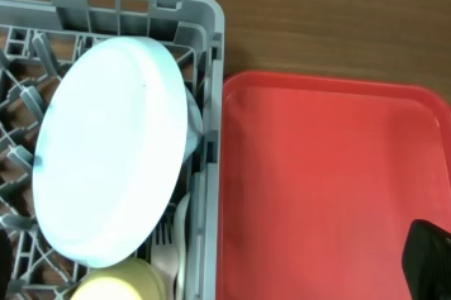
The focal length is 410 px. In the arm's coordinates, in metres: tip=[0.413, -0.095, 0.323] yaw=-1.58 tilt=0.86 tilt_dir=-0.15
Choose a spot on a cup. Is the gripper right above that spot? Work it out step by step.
Cup: pixel (117, 295)
Spot straight below the gripper: (152, 257)
Error right in the image ≈ -0.026 m
Error up in the image ≈ -0.026 m
Image right, in the arm's axes = (cos(yaw), sin(yaw)) = (cos(-1.58), sin(-1.58)) = (-0.009, -1.000)
Image up, in the arm's axes = (-sin(yaw), cos(yaw)) = (1.000, -0.009)
Move = error right × image right + error up × image up = -0.026 × (-0.009, -1.000) + (-0.026) × (1.000, -0.009) = (-0.026, 0.026) m
Target = tip + move = (0.413, -0.095) + (-0.026, 0.026) = (0.387, -0.069) m
Distance to move = √((-0.026)² + 0.026²) = 0.037 m
Lined up (within 0.02 m)? 0.037 ≥ 0.02, so no
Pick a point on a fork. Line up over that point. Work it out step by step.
Fork: pixel (169, 248)
Spot straight below the gripper: (152, 257)
Error right in the image ≈ 0.015 m
Error up in the image ≈ 0.007 m
Image right, in the arm's axes = (cos(yaw), sin(yaw)) = (cos(-1.58), sin(-1.58)) = (-0.009, -1.000)
Image up, in the arm's axes = (-sin(yaw), cos(yaw)) = (1.000, -0.009)
Move = error right × image right + error up × image up = 0.015 × (-0.009, -1.000) + 0.007 × (1.000, -0.009) = (0.007, -0.015) m
Target = tip + move = (0.413, -0.095) + (0.007, -0.015) = (0.420, -0.110) m
Distance to move = √(0.007² + (-0.015)²) = 0.017 m
Lined up to begin with (within 0.02 m)? 0.017 < 0.02, so yes
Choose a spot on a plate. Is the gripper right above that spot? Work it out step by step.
Plate: pixel (112, 152)
Spot straight below the gripper: (152, 257)
Error right in the image ≈ -0.037 m
Error up in the image ≈ 0.069 m
Image right, in the arm's axes = (cos(yaw), sin(yaw)) = (cos(-1.58), sin(-1.58)) = (-0.009, -1.000)
Image up, in the arm's axes = (-sin(yaw), cos(yaw)) = (1.000, -0.009)
Move = error right × image right + error up × image up = -0.037 × (-0.009, -1.000) + 0.069 × (1.000, -0.009) = (0.069, 0.036) m
Target = tip + move = (0.413, -0.095) + (0.069, 0.036) = (0.482, -0.059) m
Distance to move = √(0.069² + 0.036²) = 0.078 m
Lined up (within 0.02 m)? 0.078 ≥ 0.02, so no
